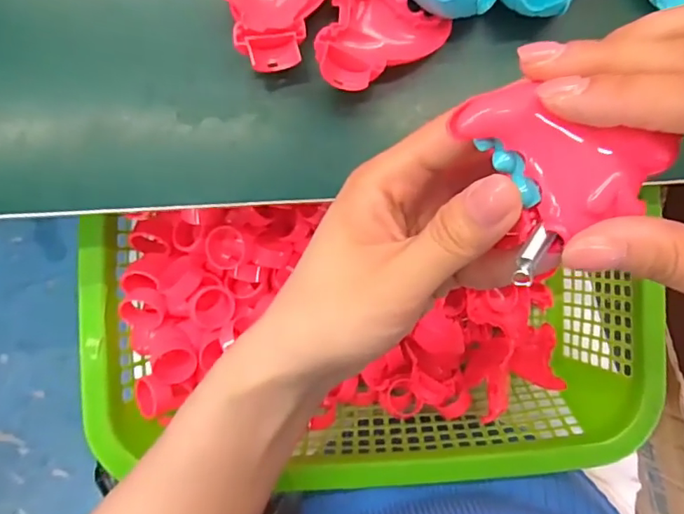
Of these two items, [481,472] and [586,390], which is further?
[586,390]

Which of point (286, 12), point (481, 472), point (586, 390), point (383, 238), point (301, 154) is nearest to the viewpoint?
point (383, 238)

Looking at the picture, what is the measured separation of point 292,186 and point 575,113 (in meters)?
0.165

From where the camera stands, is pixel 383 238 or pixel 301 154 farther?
pixel 301 154

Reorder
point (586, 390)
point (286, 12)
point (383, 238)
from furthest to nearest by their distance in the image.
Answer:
point (586, 390)
point (286, 12)
point (383, 238)

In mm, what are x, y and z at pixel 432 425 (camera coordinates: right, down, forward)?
(63, 114, 368)

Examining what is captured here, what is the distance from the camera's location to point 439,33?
0.848 feet

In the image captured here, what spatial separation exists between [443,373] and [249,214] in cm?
18.5

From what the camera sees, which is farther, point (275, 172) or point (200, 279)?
point (200, 279)

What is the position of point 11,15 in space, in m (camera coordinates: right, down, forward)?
(-0.163, -0.121, 0.282)

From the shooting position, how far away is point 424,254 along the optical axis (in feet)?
0.563

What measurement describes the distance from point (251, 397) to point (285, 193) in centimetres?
10.5

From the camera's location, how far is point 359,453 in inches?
13.47

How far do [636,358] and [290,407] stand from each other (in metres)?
0.233

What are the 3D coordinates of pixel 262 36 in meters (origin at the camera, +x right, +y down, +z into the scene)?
(-0.034, -0.098, 0.237)

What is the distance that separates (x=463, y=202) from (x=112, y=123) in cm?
18.4

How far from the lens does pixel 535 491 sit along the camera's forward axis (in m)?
0.332

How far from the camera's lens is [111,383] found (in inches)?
13.30

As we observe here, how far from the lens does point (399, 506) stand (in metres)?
0.305

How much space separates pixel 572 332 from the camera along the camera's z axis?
389mm

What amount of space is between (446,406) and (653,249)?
0.820 feet

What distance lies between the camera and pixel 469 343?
389mm

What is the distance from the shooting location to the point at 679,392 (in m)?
0.517
